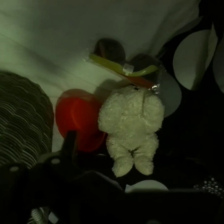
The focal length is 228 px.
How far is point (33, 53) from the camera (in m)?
0.44
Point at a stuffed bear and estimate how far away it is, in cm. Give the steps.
Position in the image: (132, 124)
Opposite edges: (119, 176), (137, 86)
Apparent size = sqrt((137 - 119)**2 + (176 - 86)**2) = 92 px
Real size ~ 17.7 cm
Depth = focal length * real size / apparent size = 228 * 17.7 / 92 = 43.9 cm
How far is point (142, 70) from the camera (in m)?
0.39
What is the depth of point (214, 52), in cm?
32.8
